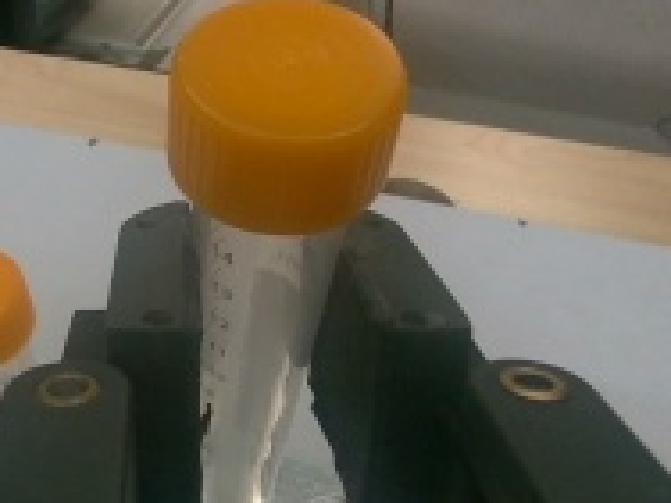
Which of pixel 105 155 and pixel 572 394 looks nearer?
pixel 572 394

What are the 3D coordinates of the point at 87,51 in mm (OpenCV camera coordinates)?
(-571, -463, 1737)

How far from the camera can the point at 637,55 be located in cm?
196.1

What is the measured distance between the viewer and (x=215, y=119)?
65 millimetres

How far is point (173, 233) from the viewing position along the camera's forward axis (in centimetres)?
9.0

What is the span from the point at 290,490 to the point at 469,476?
9.4 cm

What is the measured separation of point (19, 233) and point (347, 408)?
10.47 inches

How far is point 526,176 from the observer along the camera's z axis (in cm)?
41.7

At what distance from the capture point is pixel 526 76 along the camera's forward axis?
6.029 ft

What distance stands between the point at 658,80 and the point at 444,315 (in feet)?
6.467

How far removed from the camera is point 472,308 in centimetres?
31.5

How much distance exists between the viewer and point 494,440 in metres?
0.070

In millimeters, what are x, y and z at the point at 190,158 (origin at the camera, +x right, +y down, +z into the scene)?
(-13, -8, 70)

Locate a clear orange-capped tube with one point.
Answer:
[262,297]

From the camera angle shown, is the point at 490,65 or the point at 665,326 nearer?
the point at 665,326

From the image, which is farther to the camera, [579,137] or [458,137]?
[579,137]

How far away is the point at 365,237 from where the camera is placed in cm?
9.5
